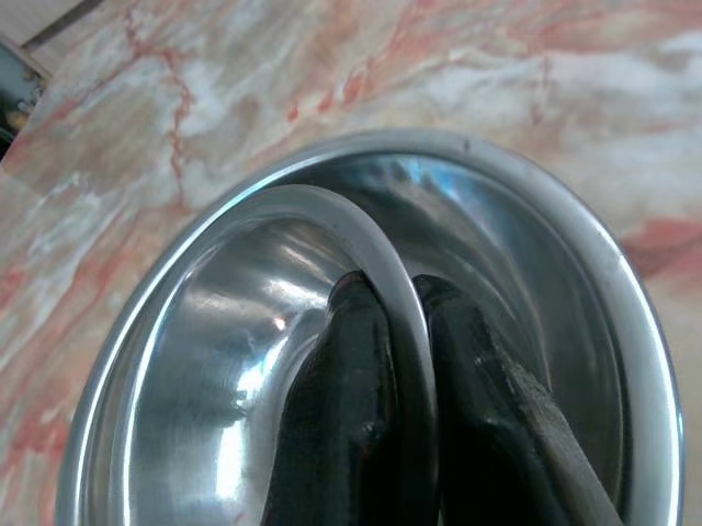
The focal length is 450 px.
> Which one is less deep in the scene, the inner bowl at (251, 318) or pixel (506, 106)? Format: JSON
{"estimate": "inner bowl at (251, 318)"}
> Which one is less deep in the scene, pixel (391, 176) or the outer bowl at (569, 236)? Format: JSON
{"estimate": "outer bowl at (569, 236)"}
> Which one is less deep in the scene, pixel (445, 219) or pixel (505, 137)? Format: JSON
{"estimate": "pixel (445, 219)"}
> Which one is less deep in the scene, pixel (289, 250) or pixel (7, 328)? Format: JSON
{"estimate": "pixel (289, 250)"}
> Please report the distance between the lens and pixel (592, 189). [mm] Format: JSON
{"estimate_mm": 155}
